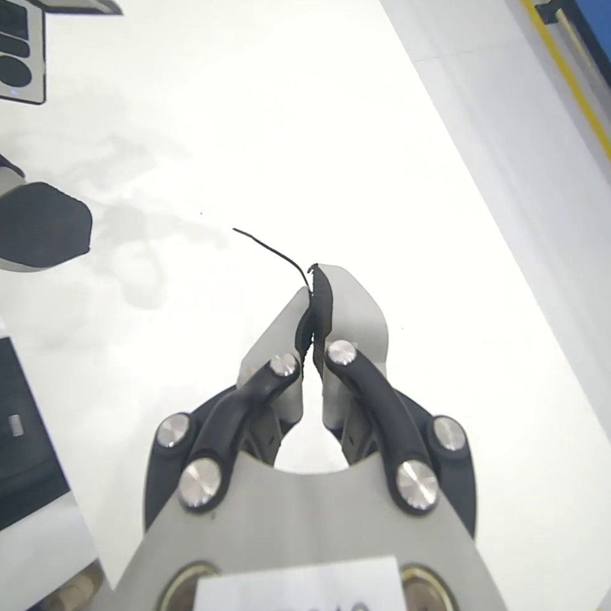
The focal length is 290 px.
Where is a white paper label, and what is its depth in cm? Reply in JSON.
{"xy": [356, 597], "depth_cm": 4.3}
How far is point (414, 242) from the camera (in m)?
0.386
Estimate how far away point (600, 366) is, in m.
1.254
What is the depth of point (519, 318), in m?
0.407
